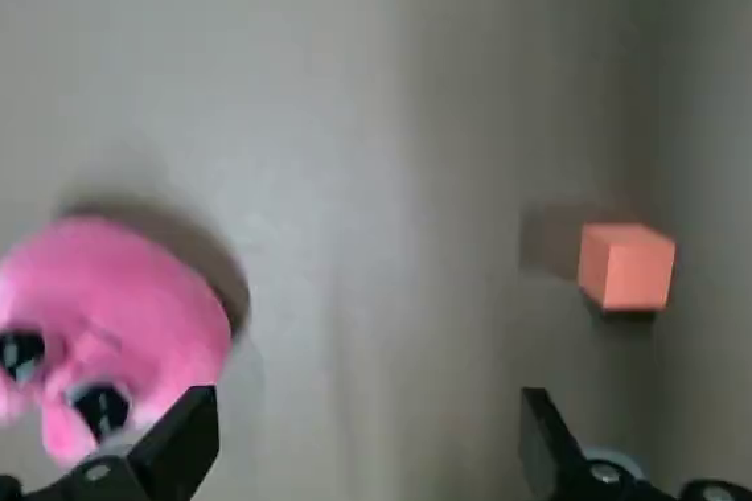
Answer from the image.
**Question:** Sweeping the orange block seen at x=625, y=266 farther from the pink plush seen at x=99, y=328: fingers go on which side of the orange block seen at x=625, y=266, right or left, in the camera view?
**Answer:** left

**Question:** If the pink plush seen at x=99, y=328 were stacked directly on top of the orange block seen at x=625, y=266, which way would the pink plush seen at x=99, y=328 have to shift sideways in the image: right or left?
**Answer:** right

